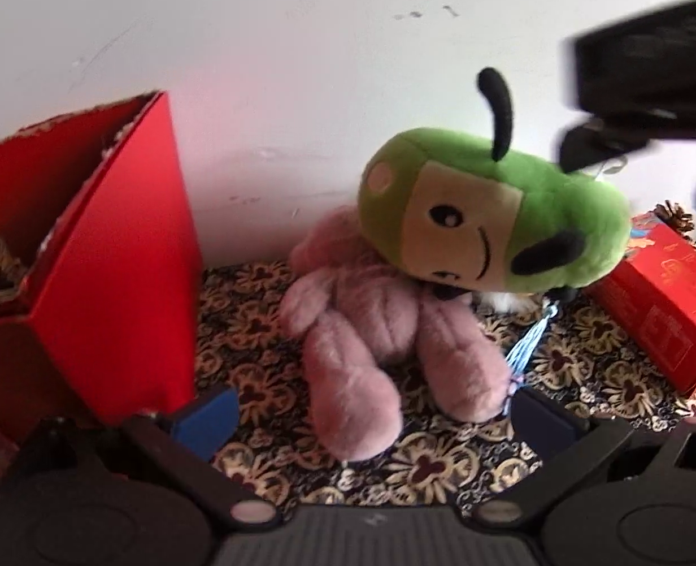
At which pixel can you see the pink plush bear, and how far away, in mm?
(383, 329), 202 mm

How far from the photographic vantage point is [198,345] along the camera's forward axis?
0.795 ft

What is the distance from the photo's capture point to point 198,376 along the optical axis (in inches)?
8.79

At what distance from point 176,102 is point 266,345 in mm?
158

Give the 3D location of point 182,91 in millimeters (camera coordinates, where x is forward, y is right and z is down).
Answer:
(222, -101, -115)

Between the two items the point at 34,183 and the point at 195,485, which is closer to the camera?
the point at 195,485

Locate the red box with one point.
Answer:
(671,301)

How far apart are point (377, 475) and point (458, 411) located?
48 millimetres

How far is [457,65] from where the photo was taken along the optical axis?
236 mm

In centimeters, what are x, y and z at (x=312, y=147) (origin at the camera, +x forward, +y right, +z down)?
(25.9, -2.4, -8.6)

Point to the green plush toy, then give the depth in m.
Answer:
(491, 216), 0.164 m

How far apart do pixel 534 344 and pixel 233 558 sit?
8.54 inches

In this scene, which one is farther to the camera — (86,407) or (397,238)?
(397,238)

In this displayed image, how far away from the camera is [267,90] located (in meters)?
0.232

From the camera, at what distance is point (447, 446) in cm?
18.5

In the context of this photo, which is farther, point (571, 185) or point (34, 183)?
point (34, 183)

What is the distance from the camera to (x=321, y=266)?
239mm

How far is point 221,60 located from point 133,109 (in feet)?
0.198

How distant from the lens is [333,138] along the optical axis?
0.845ft

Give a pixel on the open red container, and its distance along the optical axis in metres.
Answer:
(101, 273), 0.121 metres

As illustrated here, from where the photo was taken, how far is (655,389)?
0.654 ft
